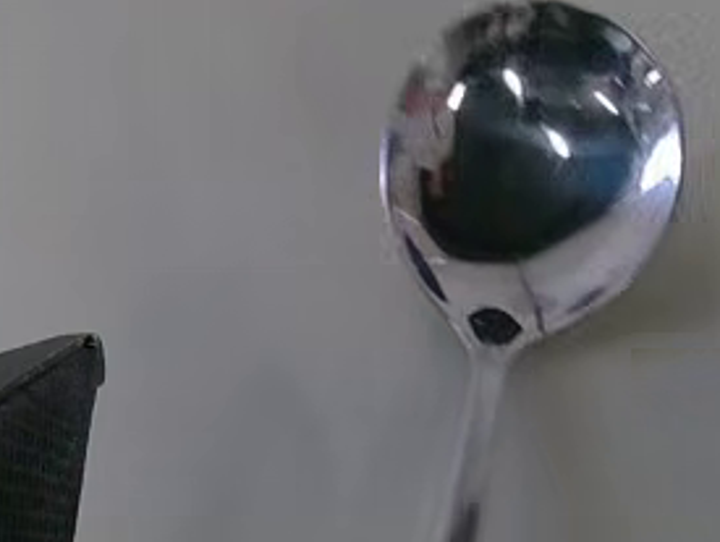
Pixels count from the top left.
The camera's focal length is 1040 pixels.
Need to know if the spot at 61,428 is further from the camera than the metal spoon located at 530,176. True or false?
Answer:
false
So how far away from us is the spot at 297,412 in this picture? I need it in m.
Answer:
It's roughly 0.130 metres from the lens.
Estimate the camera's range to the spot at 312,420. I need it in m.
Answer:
Around 0.130 metres.
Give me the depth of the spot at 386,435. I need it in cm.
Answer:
12.8 centimetres or so.
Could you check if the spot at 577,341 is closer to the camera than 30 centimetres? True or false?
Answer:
true
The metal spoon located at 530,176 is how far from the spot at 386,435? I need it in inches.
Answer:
Looks like 1.5 inches.
